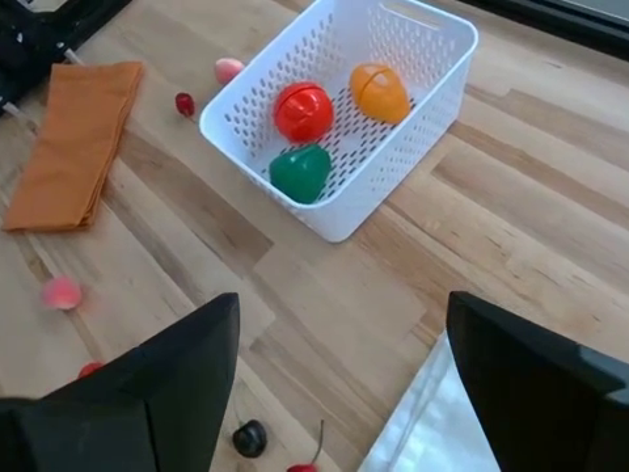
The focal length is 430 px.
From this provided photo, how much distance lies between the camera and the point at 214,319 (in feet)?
0.288

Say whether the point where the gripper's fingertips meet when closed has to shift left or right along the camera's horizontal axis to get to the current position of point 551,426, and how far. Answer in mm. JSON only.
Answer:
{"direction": "right", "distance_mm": 29}

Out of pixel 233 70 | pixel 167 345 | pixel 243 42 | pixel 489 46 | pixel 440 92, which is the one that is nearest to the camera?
pixel 167 345

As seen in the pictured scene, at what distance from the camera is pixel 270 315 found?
13.94 inches

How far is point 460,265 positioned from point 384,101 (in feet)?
0.525

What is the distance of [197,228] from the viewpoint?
0.409 meters

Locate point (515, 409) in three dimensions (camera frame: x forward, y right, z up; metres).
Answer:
(0.077, 0.036, -0.032)

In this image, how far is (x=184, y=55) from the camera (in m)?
0.523

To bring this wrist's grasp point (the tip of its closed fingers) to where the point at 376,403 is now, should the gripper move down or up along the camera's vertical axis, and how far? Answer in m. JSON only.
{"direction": "down", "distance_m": 0.101}

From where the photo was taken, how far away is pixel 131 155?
18.63 inches

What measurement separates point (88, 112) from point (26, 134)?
0.101 meters

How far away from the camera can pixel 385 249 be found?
0.353 m

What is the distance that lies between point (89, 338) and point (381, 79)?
14.05 inches

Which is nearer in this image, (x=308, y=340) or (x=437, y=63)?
(x=308, y=340)

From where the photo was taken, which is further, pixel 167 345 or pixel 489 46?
pixel 489 46

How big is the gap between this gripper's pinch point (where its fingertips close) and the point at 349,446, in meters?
0.230

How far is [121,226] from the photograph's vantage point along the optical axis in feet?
1.425

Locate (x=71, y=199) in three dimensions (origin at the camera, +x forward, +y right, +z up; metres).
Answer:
(0.453, -0.262, 0.039)

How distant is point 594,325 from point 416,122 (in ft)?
0.617

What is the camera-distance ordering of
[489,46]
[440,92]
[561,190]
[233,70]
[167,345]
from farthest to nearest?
[233,70], [489,46], [561,190], [440,92], [167,345]

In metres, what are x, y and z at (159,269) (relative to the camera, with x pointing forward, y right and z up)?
(0.401, -0.147, -0.032)

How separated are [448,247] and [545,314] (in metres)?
0.083

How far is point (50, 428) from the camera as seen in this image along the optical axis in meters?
0.039

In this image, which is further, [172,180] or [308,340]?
[172,180]

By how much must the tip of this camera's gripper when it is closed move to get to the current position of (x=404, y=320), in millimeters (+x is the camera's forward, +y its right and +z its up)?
(217, 59, -46)

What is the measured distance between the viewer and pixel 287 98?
1.234 feet

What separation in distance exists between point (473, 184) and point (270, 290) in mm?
193
